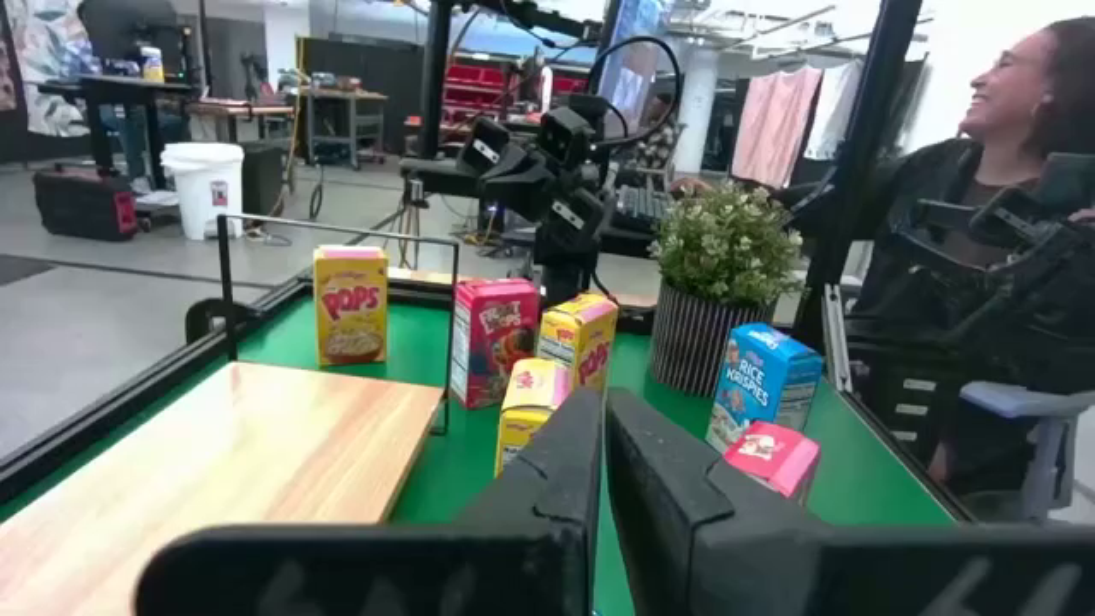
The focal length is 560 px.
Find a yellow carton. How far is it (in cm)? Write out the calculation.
Location: (348, 266)
Opposite edges: (350, 247), (350, 363)
Size in the image = 363 - 247 = 116 px
True size ≈ 12.9 cm
Depth = focal length · true size / size in the image = 560 · 12.9 / 116 = 62.3 cm
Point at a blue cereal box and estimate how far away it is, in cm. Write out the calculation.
Location: (770, 375)
Opposite edges: (718, 382), (810, 403)
Size in the image = √((810 - 718)² + (403 - 382)²) = 94 px
True size ≈ 8.0 cm
Depth = focal length · true size / size in the image = 560 · 8.0 / 94 = 47.7 cm
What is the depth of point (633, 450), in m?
0.081
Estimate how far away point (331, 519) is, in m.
0.335
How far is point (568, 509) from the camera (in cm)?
6.1
